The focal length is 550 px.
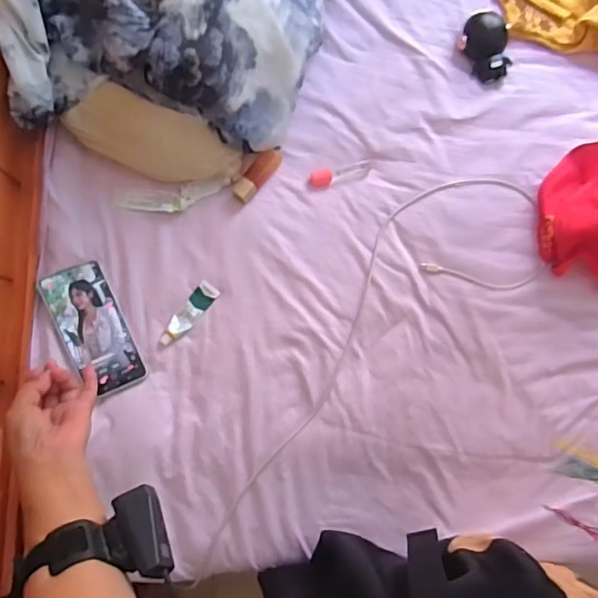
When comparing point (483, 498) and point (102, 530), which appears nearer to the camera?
point (102, 530)

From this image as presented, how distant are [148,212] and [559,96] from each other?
0.604 meters

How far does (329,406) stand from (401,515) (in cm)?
18.3

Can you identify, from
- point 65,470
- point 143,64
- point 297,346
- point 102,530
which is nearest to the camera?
point 102,530

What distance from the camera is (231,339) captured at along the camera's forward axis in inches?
28.61

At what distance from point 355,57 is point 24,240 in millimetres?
511

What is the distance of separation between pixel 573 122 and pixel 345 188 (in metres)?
0.356

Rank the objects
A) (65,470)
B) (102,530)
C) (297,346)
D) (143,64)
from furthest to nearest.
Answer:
(297,346), (143,64), (65,470), (102,530)

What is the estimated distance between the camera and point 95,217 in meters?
0.717

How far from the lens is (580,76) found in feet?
2.604

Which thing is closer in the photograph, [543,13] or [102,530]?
[102,530]

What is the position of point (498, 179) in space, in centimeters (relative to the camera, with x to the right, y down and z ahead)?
(28.5, -17.1, 78.7)

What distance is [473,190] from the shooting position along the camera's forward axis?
0.781m

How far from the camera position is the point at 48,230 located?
69.8 centimetres

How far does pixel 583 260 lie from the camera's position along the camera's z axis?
2.457 ft

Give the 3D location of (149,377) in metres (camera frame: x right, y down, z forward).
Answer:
(-0.190, 0.100, 0.711)

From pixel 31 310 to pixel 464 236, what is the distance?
56.9cm

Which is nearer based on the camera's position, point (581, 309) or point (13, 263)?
point (13, 263)

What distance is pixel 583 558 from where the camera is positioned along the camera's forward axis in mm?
747

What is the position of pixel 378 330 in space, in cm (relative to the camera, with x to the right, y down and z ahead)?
(10.9, 4.3, 74.8)

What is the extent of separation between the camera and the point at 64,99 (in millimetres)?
671

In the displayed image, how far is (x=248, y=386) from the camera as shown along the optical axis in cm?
71.9

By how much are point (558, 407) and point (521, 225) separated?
0.875ft
